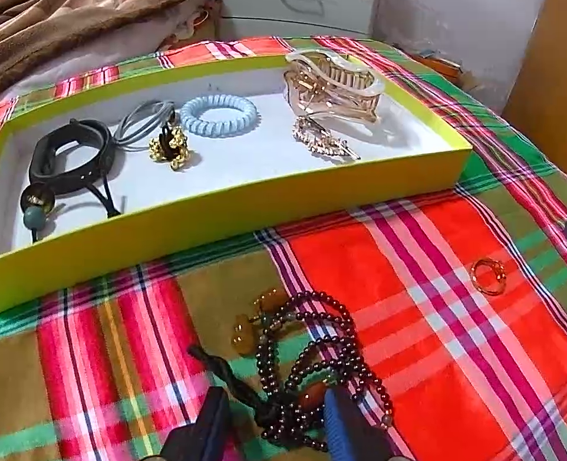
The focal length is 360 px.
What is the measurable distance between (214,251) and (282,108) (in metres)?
0.14

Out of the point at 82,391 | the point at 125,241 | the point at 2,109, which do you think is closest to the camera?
the point at 82,391

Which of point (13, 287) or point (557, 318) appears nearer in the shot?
point (13, 287)

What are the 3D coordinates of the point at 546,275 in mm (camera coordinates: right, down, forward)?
(160, 19, 178)

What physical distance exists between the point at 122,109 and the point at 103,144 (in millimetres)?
58

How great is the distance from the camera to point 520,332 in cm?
14.8

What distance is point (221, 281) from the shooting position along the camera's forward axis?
150mm

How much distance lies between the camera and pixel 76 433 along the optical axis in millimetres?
100

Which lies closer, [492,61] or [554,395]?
[554,395]

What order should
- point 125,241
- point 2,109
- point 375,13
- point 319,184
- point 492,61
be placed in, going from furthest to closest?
point 492,61 > point 375,13 > point 2,109 > point 319,184 > point 125,241

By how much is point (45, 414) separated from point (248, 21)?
0.95 meters

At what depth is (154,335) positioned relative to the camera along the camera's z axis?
0.430 ft

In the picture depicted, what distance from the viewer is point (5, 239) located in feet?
0.52

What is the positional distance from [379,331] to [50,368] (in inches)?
5.37

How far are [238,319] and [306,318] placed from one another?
1.07 inches

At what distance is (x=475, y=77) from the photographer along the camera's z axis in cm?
116.4

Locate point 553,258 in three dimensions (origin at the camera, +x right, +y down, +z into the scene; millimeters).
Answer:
(177, 8, 190)

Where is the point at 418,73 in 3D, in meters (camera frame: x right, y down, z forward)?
(0.150, -0.184, 0.366)

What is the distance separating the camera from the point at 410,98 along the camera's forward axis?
237 millimetres

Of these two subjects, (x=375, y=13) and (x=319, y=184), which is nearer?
(x=319, y=184)

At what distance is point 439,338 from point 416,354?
15mm

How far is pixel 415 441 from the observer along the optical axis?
109 millimetres

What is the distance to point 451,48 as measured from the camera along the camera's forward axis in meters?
1.10
